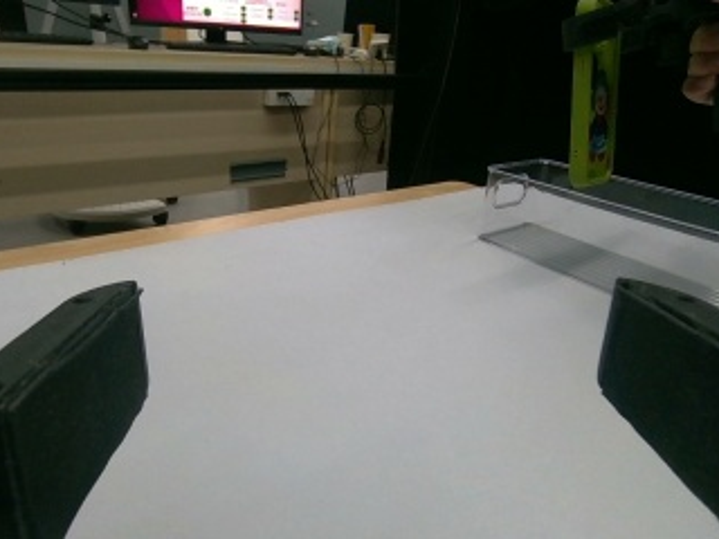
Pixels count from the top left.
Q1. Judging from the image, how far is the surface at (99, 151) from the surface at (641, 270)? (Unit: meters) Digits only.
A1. 1.334

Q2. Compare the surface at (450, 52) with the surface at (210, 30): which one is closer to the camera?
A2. surface at (450, 52)

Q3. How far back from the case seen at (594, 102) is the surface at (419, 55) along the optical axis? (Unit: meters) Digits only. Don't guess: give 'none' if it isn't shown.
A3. 1.092

